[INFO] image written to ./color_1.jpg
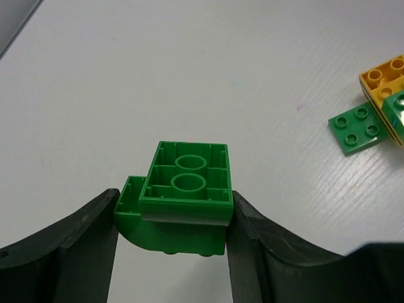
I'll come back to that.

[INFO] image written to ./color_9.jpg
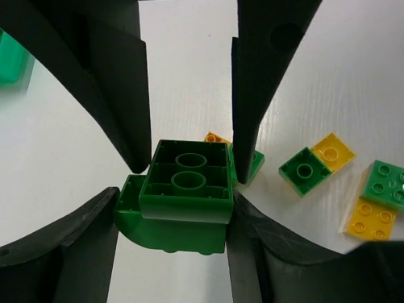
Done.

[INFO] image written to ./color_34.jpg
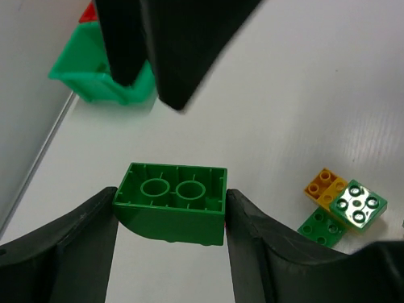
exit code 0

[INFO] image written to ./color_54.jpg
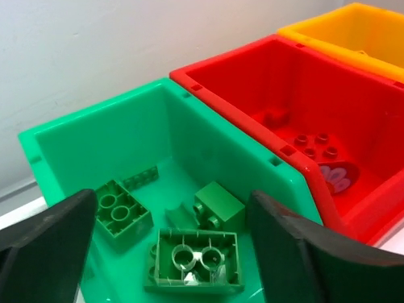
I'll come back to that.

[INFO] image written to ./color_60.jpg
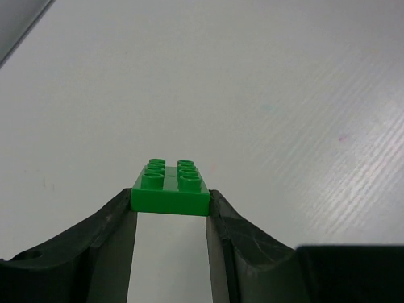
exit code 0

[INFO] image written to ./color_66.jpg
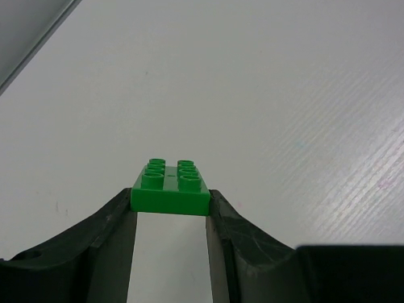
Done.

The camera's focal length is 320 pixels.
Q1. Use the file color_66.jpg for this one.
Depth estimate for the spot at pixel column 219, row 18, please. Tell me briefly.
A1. Around 34.0 centimeters.

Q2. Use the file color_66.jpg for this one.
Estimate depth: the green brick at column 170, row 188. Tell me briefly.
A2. Maybe 12.8 centimeters.

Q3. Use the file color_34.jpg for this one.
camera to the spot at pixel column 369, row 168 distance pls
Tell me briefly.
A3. Looks like 31.5 centimeters.

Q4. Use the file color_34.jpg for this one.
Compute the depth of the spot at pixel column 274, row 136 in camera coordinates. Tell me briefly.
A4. Close to 37.6 centimeters.

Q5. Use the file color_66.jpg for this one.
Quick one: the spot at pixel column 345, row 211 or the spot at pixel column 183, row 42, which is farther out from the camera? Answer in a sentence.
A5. That would be the spot at pixel column 183, row 42.

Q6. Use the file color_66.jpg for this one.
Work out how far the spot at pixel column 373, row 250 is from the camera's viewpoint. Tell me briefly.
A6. Depth: 3.4 centimeters.

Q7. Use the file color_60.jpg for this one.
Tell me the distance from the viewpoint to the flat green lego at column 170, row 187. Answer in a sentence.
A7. The camera is 13.2 centimeters from the flat green lego at column 170, row 187.

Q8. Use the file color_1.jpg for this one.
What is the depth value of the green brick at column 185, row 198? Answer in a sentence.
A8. The green brick at column 185, row 198 sits about 11.1 centimeters away.

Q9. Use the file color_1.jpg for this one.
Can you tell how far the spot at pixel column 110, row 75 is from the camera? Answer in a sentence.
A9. It's roughly 38.2 centimeters from the lens.

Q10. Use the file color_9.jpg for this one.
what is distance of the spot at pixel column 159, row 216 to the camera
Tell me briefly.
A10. Approximately 10.7 centimeters.

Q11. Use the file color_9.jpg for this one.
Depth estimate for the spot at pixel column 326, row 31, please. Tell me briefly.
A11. Looks like 35.5 centimeters.

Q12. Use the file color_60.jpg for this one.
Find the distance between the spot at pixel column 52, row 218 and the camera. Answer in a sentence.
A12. The depth is 33.1 centimeters.

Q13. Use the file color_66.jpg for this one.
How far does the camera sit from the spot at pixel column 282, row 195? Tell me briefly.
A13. Around 26.0 centimeters.

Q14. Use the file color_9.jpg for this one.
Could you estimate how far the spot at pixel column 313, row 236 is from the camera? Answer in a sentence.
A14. I'd say 29.4 centimeters.

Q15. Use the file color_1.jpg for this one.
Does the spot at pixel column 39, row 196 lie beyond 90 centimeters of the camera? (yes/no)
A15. no

